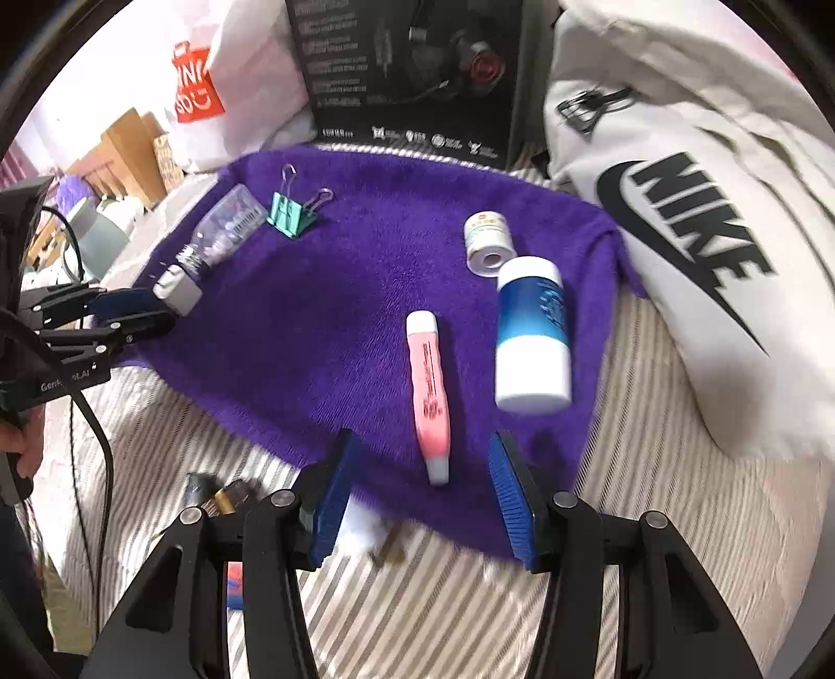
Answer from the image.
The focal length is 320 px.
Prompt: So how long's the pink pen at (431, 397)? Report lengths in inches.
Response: Roughly 3.5 inches at its longest.

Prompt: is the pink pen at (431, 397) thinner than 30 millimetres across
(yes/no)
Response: yes

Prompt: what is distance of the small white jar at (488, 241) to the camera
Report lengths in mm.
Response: 171 millimetres or so.

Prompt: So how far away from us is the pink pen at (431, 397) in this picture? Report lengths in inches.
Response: The depth is 6.0 inches.

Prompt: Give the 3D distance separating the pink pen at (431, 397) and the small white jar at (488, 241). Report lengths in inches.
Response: Roughly 3.7 inches.

